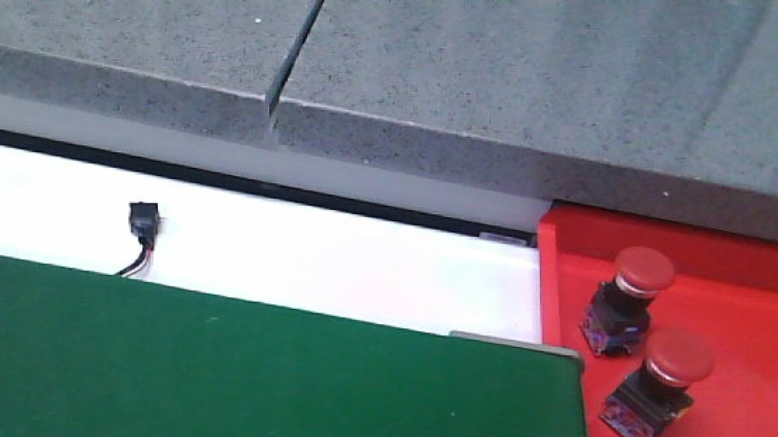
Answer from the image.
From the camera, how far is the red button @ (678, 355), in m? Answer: It's roughly 0.399 m from the lens.
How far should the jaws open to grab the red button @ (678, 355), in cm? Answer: I'd estimate 3.7 cm.
